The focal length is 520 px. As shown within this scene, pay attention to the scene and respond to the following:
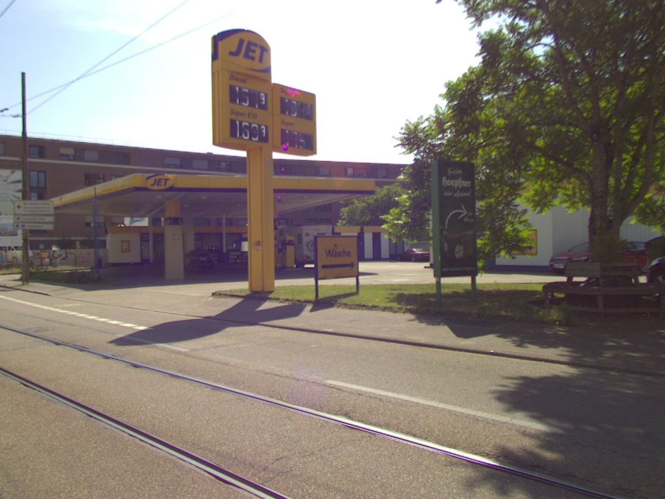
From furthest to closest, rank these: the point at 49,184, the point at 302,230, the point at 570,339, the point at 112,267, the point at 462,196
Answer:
the point at 49,184, the point at 112,267, the point at 302,230, the point at 462,196, the point at 570,339

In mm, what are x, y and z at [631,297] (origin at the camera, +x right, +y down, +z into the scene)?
(5870, 939, 11207)

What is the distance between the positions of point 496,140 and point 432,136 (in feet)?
6.50

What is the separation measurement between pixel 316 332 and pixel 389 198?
50.5 m

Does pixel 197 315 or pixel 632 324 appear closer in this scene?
pixel 632 324

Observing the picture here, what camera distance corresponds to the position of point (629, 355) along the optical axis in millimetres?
7458

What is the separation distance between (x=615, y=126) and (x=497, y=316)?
4.52 m

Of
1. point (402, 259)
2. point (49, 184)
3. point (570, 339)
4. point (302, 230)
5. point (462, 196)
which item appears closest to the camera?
point (570, 339)

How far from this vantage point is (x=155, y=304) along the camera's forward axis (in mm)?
15661

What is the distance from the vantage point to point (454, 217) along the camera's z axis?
1221cm

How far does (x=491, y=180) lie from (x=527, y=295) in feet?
10.5

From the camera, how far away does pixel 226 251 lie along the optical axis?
48709 mm

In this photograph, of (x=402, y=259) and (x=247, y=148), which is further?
(x=402, y=259)

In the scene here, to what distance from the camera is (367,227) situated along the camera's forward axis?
62.3 m

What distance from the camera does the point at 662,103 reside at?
10702 mm

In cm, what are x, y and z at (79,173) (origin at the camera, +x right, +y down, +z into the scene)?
(-3618, -1053, 7072)

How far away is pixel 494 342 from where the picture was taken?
8.48 m

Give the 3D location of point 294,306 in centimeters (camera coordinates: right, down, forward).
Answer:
(-103, 147, 1372)

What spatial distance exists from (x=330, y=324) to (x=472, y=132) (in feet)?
21.9

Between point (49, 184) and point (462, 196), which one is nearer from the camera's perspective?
point (462, 196)

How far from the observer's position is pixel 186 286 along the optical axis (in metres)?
23.0

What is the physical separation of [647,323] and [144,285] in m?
20.2

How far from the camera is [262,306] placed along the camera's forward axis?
46.1ft
